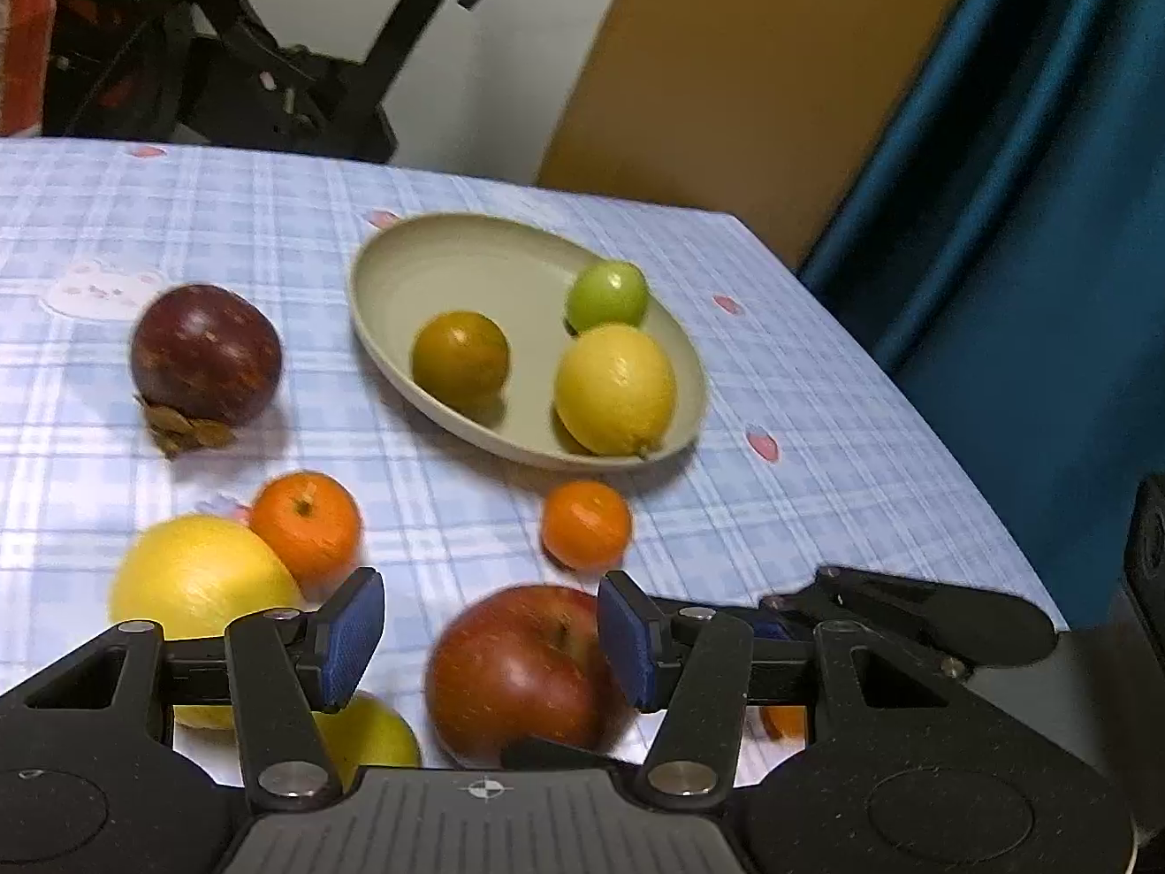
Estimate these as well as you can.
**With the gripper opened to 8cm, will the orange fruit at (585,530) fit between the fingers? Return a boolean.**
True

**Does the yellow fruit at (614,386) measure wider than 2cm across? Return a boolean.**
True

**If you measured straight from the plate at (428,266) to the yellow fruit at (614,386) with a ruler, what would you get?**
A string stretched from the plate at (428,266) to the yellow fruit at (614,386) would measure 14.4cm.

